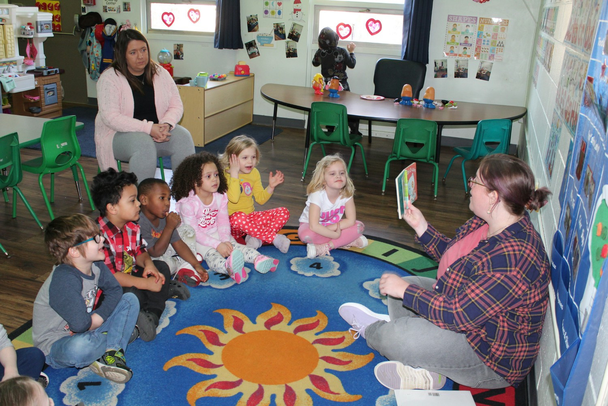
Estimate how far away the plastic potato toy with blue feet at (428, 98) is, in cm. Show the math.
Opposite edges: (429, 86), (429, 108)
Real span ≈ 20.7 cm
Span in the image = 108 - 86 = 22 px
Focal length ≈ 510 px
Depth = focal length · real span / span in the image = 510 · 20.7 / 22 = 479.9 cm
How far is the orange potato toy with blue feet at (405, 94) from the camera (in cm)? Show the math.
Opposite edges: (408, 84), (405, 105)
Real span ≈ 20.3 cm
Span in the image = √((408 - 405)² + (105 - 84)²) = 21 px
Depth = focal length · real span / span in the image = 510 · 20.3 / 21 = 493.0 cm
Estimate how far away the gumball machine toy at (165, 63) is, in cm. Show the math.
Opposite edges: (164, 48), (172, 76)
Real span ≈ 33.3 cm
Span in the image = √((172 - 164)² + (76 - 48)²) = 29 px
Depth = focal length · real span / span in the image = 510 · 33.3 / 29 = 585.6 cm
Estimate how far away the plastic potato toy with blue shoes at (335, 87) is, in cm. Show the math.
Opposite edges: (334, 76), (334, 97)
Real span ≈ 21.8 cm
Span in the image = 97 - 76 = 21 px
Depth = focal length · real span / span in the image = 510 · 21.8 / 21 = 529.4 cm
